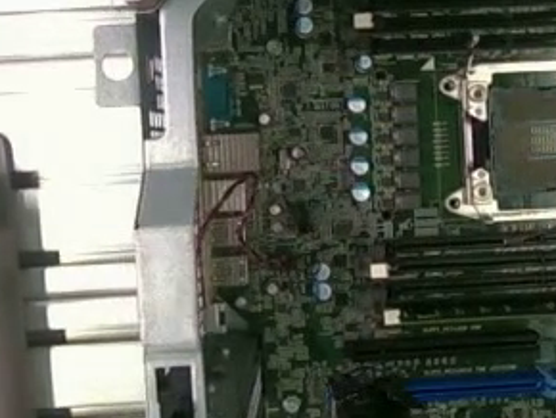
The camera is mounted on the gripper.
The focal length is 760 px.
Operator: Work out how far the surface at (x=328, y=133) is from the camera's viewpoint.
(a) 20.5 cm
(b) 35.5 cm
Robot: (b) 35.5 cm
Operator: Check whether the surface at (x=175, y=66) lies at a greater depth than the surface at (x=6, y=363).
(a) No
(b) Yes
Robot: (a) No
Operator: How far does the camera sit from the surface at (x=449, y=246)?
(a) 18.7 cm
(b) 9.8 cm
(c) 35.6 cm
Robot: (c) 35.6 cm
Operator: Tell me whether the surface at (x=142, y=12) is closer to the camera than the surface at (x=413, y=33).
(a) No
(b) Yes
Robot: (b) Yes
